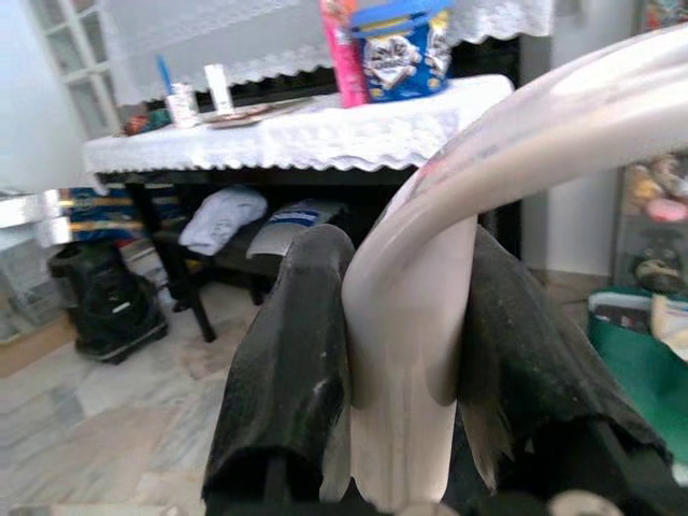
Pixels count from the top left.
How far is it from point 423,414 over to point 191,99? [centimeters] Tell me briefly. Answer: The distance separating point 423,414 and point 191,99 is roughly 132.0 centimeters.
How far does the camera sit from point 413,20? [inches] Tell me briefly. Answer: In this image, the depth of point 413,20 is roughly 30.4 inches.
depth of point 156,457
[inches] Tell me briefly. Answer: Point 156,457 has a depth from the camera of 43.6 inches.
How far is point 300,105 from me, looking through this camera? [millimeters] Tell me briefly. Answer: From the viewpoint of this photo, point 300,105 is 1049 millimeters away.
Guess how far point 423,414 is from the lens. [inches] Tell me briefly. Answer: Point 423,414 appears at a camera distance of 3.1 inches.
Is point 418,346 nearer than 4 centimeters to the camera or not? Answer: Nope.
